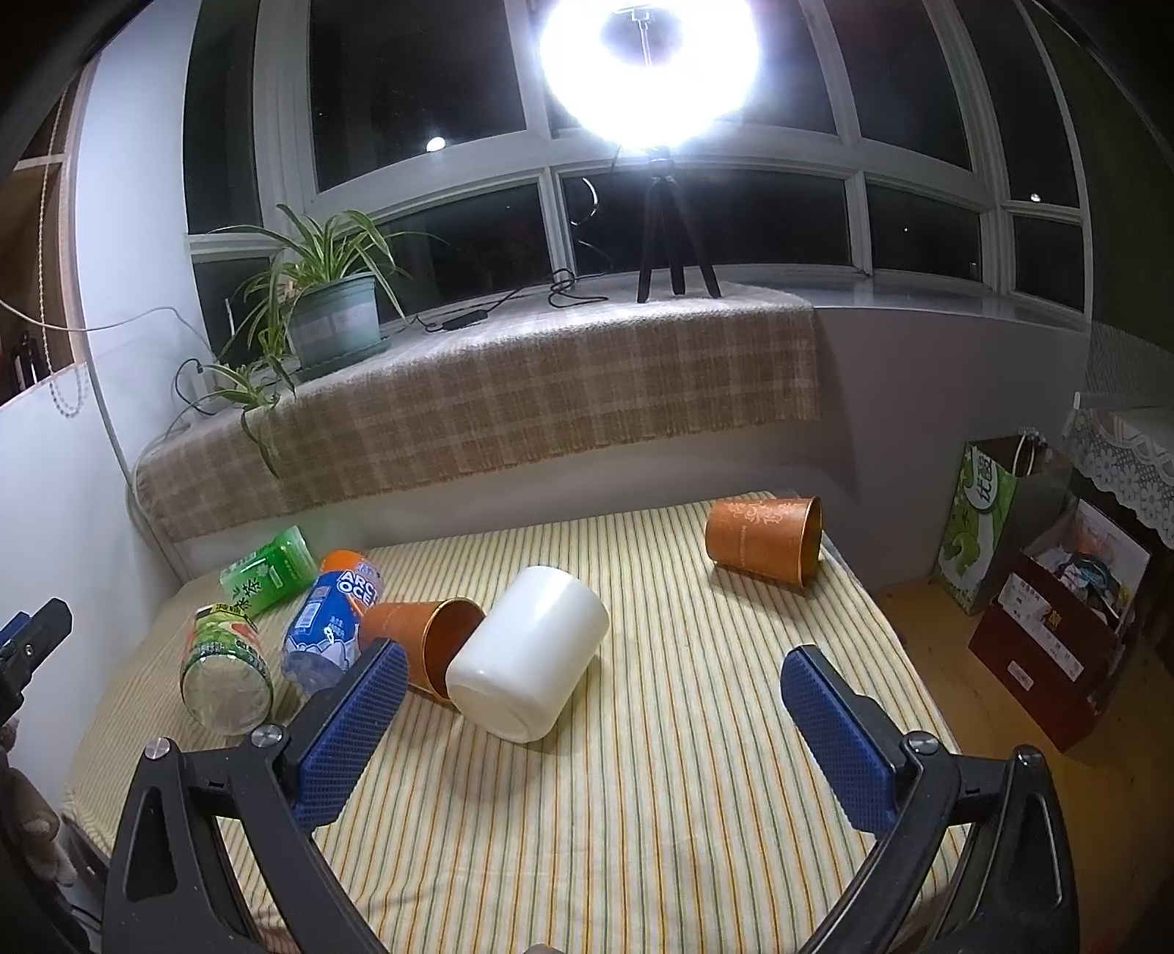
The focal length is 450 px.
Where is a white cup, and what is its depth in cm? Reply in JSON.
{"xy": [519, 667], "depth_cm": 23.4}
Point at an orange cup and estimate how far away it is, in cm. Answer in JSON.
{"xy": [768, 538], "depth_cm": 31.9}
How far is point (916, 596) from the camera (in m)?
0.589
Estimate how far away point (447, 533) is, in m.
0.503
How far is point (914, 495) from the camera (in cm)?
53.6
